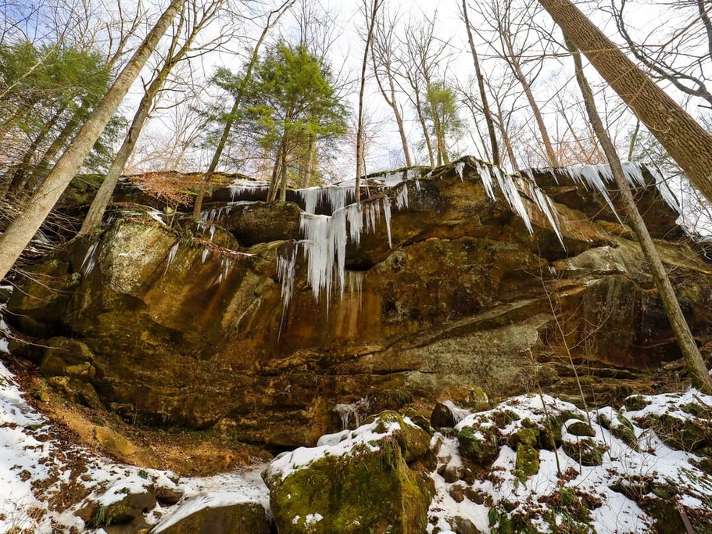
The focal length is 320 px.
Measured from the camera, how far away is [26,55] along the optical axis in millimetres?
5793

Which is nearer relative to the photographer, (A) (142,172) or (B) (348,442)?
(B) (348,442)

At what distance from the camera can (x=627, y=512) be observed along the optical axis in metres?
3.27

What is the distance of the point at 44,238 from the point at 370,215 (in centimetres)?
796

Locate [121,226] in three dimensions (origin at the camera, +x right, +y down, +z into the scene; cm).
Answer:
(-443, -77, 618)

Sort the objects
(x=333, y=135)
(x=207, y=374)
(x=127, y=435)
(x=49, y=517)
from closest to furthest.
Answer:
(x=49, y=517), (x=127, y=435), (x=207, y=374), (x=333, y=135)

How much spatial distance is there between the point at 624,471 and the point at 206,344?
22.8 feet

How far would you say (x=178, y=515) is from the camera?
11.8 ft

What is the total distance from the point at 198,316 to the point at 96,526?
3447 mm

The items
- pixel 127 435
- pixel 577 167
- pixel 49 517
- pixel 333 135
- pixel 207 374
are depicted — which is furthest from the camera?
pixel 333 135

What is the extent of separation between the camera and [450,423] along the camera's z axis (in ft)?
16.9

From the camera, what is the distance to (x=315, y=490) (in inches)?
138

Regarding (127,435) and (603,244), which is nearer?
(127,435)

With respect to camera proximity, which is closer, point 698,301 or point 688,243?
point 698,301

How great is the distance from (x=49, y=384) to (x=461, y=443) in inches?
276

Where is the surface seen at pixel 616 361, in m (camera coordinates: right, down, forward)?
(5.75, 2.09, 6.89)

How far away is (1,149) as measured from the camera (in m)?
4.89

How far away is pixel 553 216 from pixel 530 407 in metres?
4.68

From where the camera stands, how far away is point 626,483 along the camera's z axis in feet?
11.6

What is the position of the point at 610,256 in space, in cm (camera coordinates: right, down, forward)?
(599, -26, 735)

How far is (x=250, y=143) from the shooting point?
1002 centimetres

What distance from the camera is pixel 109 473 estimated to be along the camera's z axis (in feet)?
14.2

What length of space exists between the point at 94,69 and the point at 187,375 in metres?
8.11
